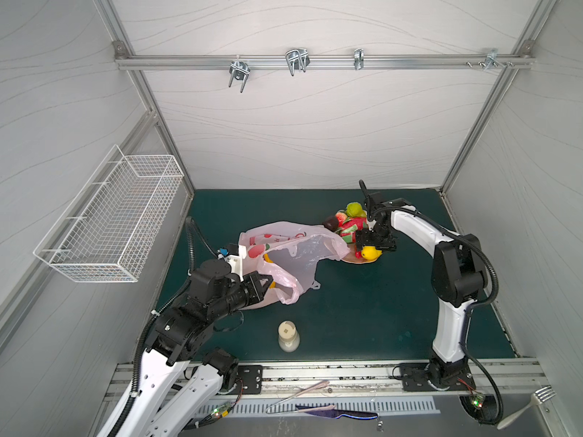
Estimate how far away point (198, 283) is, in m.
0.48
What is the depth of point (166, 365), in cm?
42.5
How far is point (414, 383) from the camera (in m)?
0.74
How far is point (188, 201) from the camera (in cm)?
125.3
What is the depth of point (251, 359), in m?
0.81
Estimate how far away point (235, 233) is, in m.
1.05
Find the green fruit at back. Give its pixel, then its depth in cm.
(353, 210), 103.2 cm
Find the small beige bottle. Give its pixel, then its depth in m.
(289, 339), 0.737 m
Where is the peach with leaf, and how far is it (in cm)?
(341, 216), 102.3 cm
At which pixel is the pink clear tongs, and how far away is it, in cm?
(312, 387), 73.4 cm
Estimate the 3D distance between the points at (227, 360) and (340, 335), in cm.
34.6
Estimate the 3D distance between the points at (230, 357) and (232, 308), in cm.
21.9
